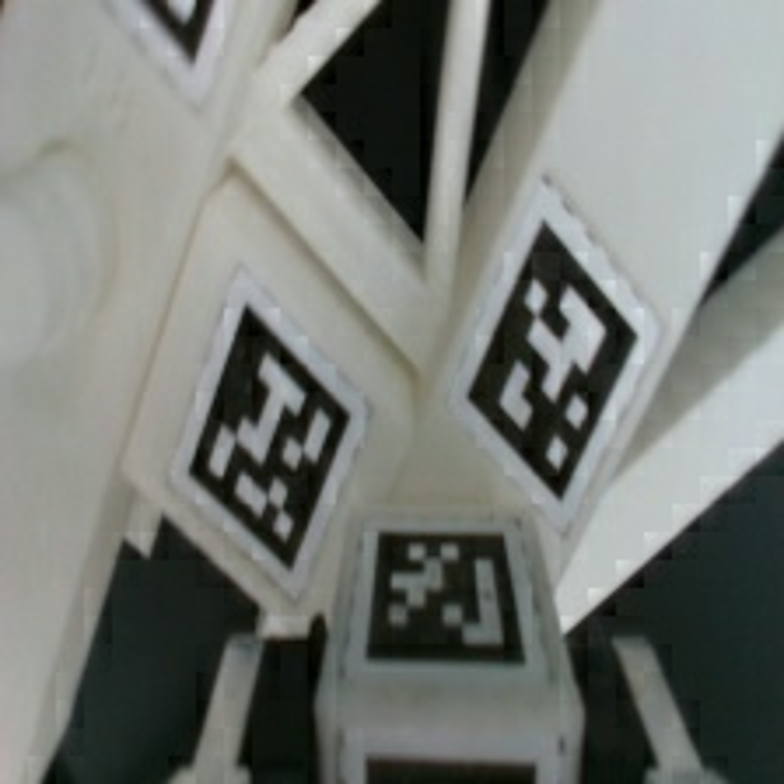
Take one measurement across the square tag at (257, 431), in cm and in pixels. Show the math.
Real span ≈ 2.7 cm
Opposite edges: (194, 410), (350, 462)
Span in pixels = √((350 - 194)² + (462 - 410)²) = 164 px
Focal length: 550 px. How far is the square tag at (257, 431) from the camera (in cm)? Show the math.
Depth = focal length × real span / span in pixels = 550 × 2.7 / 164 = 9.1 cm
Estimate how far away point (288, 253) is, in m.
0.091
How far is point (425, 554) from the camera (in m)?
0.074
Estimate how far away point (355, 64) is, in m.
0.162
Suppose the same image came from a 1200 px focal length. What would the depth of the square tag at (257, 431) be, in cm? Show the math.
Depth = focal length × real span / span in pixels = 1200 × 2.7 / 164 = 19.8 cm
